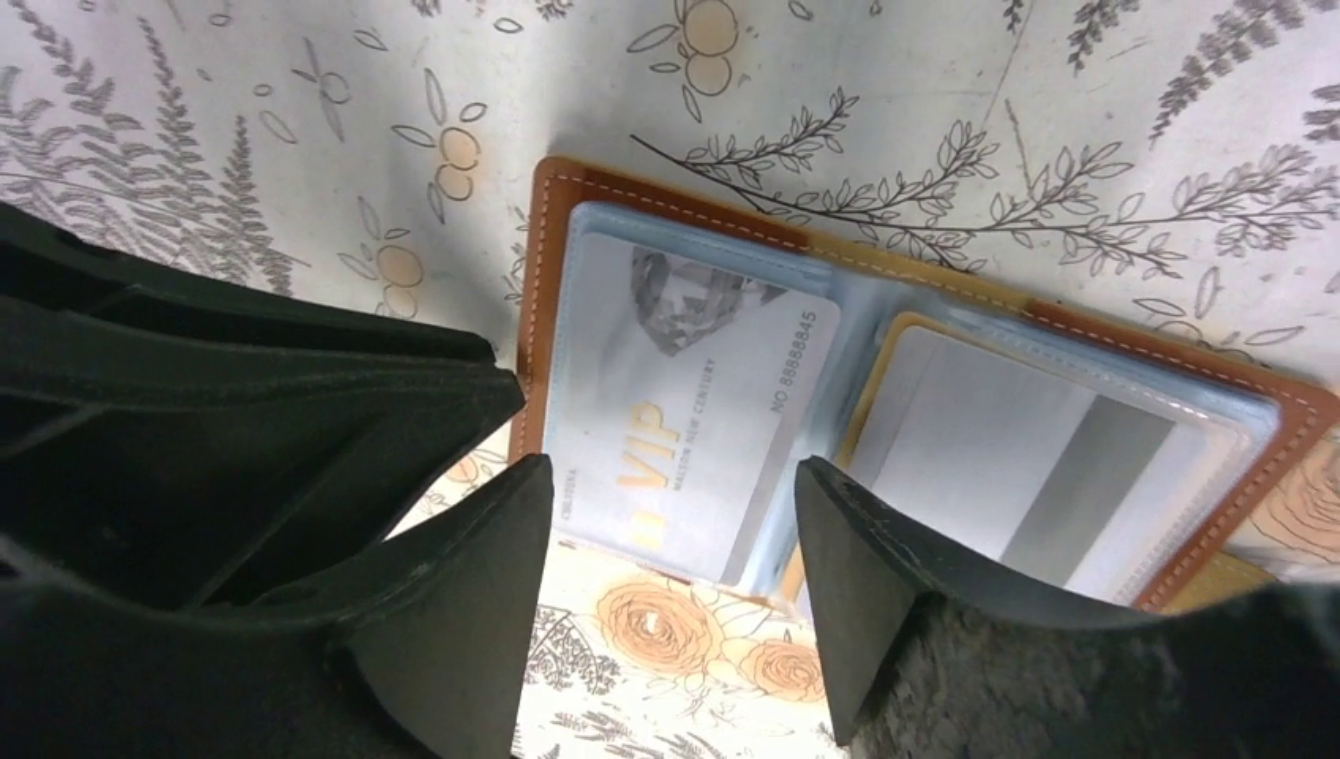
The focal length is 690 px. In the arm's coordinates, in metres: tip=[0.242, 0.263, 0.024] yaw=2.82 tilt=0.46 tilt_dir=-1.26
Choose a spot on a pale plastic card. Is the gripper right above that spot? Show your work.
Pale plastic card: pixel (694, 419)
Going straight down, the gripper lands at: (685, 446)
Offset right in the picture ≈ 0.002 m
Offset up in the picture ≈ 0.008 m
Picture right, in the arm's axes = (cos(yaw), sin(yaw)) = (cos(2.82), sin(2.82)) = (-0.949, 0.316)
Picture up, in the arm's axes = (-sin(yaw), cos(yaw)) = (-0.316, -0.949)
Move = offset right * picture right + offset up * picture up = 0.002 * (-0.949, 0.316) + 0.008 * (-0.316, -0.949) = (-0.004, -0.007) m
New position = tip + move = (0.242, 0.263) + (-0.004, -0.007) = (0.238, 0.256) m
Length of the move = sqrt((-0.004)^2 + (-0.007)^2) = 0.008 m
Lined up (within 0.02 m)? 0.008 < 0.02, so yes
